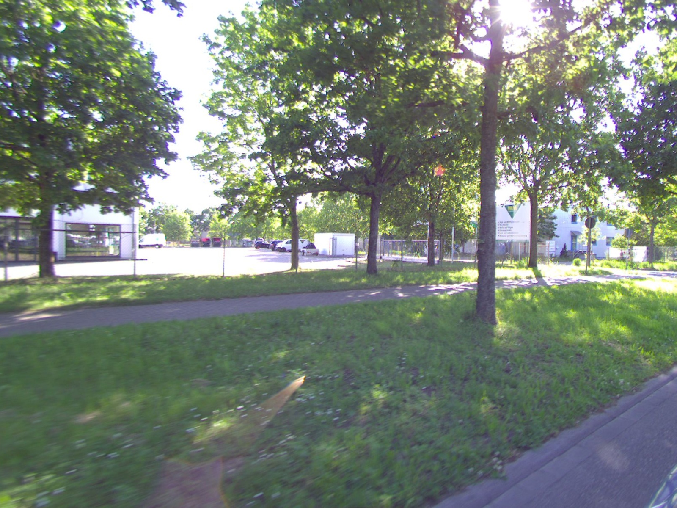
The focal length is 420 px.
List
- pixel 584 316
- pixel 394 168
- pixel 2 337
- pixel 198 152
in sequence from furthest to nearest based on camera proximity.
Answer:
pixel 198 152 → pixel 394 168 → pixel 584 316 → pixel 2 337

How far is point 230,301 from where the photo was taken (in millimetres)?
9283

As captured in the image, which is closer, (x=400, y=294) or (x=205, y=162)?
(x=400, y=294)

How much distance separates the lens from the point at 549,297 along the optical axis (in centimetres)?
1106

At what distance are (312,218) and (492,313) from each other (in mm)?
57416

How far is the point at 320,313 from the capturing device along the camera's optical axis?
24.7 feet

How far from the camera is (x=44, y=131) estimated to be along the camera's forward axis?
10.4 m

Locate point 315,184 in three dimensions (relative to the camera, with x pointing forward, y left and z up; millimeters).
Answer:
(15462, 846, 2453)

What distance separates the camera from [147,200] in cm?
1436

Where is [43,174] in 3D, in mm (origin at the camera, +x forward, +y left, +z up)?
(13019, 8802, 2287)

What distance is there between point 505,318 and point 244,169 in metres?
16.3

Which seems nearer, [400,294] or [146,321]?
[146,321]

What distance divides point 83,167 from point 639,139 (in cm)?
1806

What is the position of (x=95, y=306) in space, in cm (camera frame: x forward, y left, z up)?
(820, 459, -96)

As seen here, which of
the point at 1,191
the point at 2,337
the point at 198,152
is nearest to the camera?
the point at 2,337

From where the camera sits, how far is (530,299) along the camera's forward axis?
10.4m

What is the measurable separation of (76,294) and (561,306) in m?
10.5

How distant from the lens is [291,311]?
7683 mm

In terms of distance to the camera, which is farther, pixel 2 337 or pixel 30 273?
pixel 30 273

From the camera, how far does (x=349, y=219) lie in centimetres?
5159

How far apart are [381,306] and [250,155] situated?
29.9 ft

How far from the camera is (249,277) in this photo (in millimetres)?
13830

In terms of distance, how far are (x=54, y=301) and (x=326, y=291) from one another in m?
5.81
